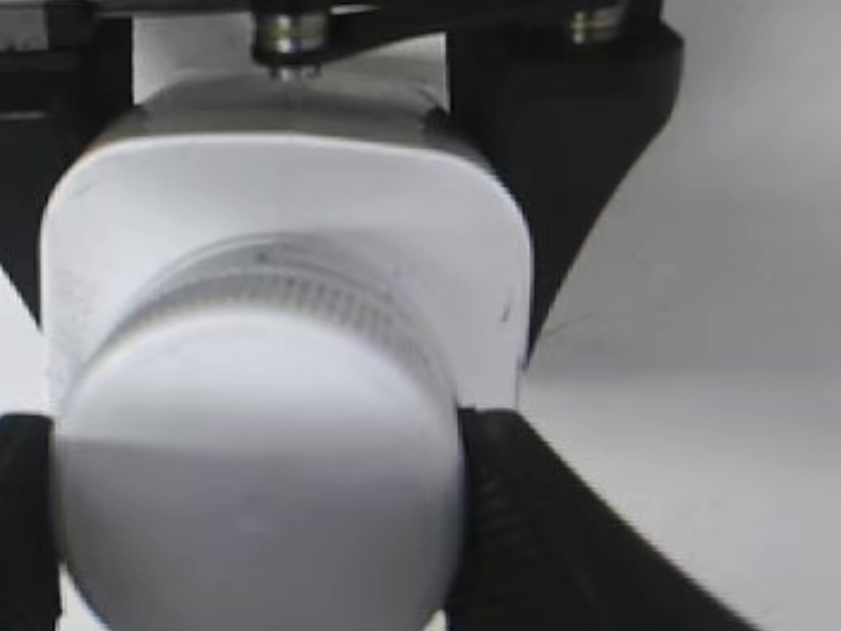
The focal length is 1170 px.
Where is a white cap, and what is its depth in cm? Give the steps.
Position in the image: (259, 505)
Edge pixels: (56, 470), (461, 470)
Apparent size = 461 - 56 = 405 px
True size ≈ 3.5 cm
Distance = focal length × true size / apparent size = 1170 × 3.5 / 405 = 10.1 cm
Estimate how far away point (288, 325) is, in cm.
9.8
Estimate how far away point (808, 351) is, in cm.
22.4
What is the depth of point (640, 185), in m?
0.221
